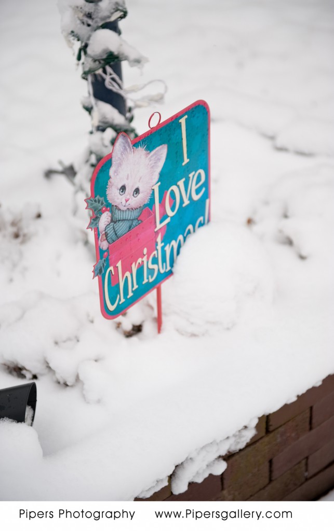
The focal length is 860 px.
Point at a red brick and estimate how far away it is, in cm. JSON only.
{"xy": [264, 449], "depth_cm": 161.8}
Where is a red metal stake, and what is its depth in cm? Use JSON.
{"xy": [159, 308], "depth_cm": 163.4}
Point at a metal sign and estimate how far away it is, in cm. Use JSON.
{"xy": [149, 205], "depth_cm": 154.7}
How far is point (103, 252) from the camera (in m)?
1.47
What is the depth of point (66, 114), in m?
2.22
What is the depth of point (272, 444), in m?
1.63
